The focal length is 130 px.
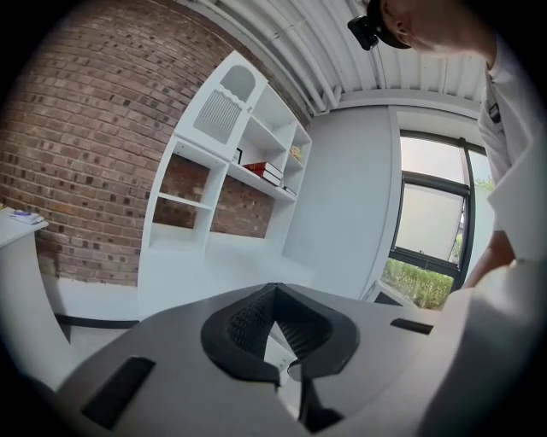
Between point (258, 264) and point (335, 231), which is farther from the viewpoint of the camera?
point (335, 231)

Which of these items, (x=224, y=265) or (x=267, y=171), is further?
(x=267, y=171)

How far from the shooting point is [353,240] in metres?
1.05

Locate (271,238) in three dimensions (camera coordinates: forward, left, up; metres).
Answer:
(1.237, 0.017, -0.192)

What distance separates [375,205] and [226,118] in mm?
1302

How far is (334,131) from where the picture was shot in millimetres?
1329

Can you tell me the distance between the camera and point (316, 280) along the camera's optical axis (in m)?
1.17

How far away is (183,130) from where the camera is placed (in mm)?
404

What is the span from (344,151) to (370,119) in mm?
590

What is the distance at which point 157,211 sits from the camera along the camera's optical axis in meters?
0.63

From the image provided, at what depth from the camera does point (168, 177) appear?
24.98 inches

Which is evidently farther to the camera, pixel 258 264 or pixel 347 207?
pixel 347 207

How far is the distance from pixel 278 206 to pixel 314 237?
1.606ft

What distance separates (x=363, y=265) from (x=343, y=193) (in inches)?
27.85

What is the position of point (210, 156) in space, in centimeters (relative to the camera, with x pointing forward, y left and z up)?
(53.8, 29.3, 29.3)

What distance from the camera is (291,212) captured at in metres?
1.16

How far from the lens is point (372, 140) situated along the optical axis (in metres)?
1.06
